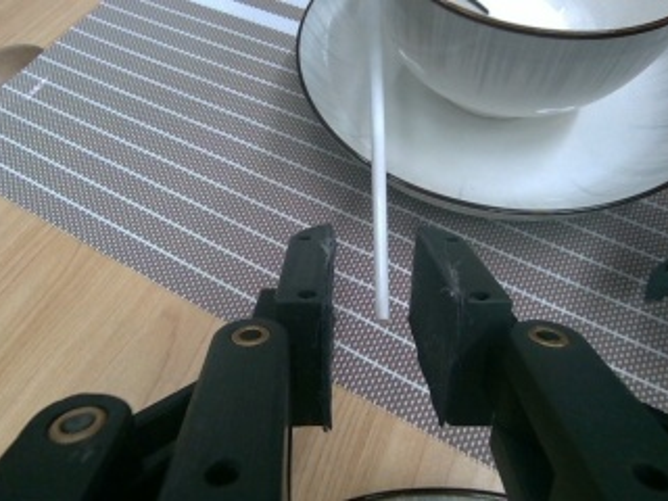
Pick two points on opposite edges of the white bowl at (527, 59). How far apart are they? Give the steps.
True span ≈ 8.4 cm
Edges: (401, 58), (654, 58)
Apparent span = 654 - 401 = 253 px
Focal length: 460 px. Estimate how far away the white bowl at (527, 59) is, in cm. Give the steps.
Distance = focal length * true span / apparent span = 460 * 8.4 / 253 = 15.3 cm
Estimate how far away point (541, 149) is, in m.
0.193
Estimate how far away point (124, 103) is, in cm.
22.7
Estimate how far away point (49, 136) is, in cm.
21.9
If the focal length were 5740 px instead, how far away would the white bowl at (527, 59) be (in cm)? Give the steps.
Distance = focal length * true span / apparent span = 5740 * 8.4 / 253 = 190.6 cm
